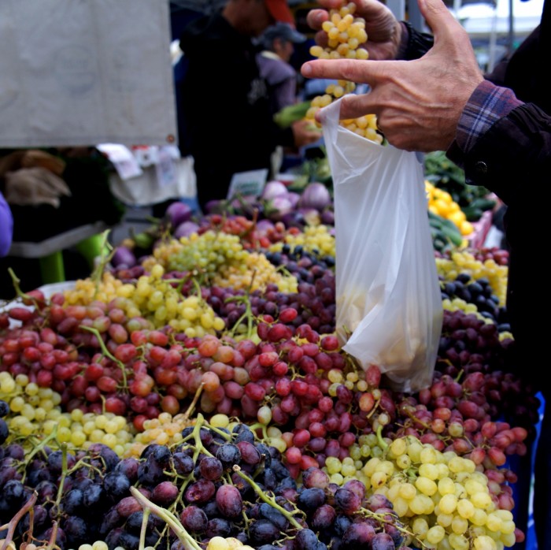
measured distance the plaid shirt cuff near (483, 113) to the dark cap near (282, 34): 298.4 centimeters.
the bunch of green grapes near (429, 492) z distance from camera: 91.2 centimeters.
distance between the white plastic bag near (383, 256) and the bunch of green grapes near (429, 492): 30.8 centimeters.
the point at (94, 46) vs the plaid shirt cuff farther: The point at (94, 46).
